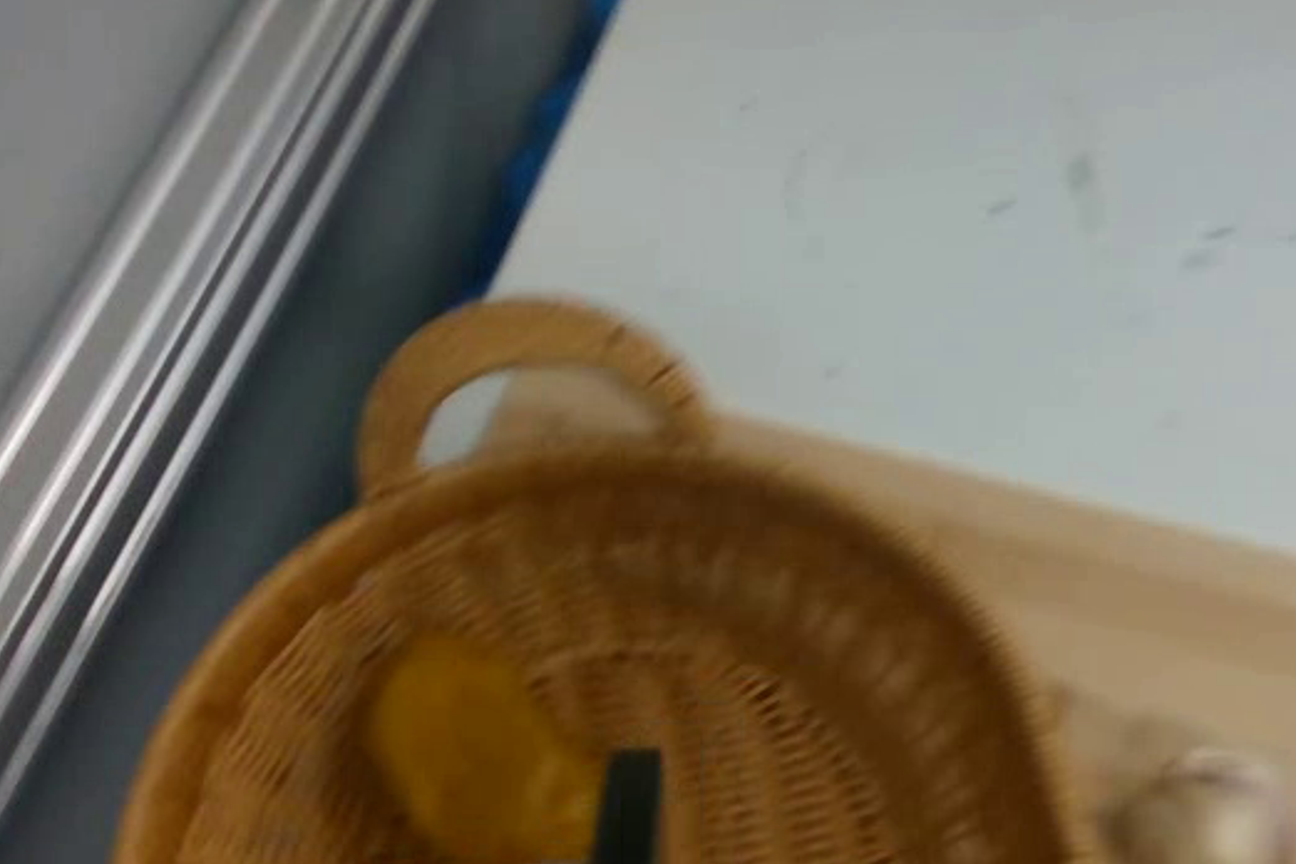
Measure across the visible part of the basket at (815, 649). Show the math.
True span ≈ 23.1 cm
Edge pixels: (157, 732), (1001, 643)
Span in pixels = √((1001 − 157)² + (732 − 643)²) = 849 px
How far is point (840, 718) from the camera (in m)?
0.457
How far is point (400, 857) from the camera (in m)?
0.442
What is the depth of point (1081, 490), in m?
0.508
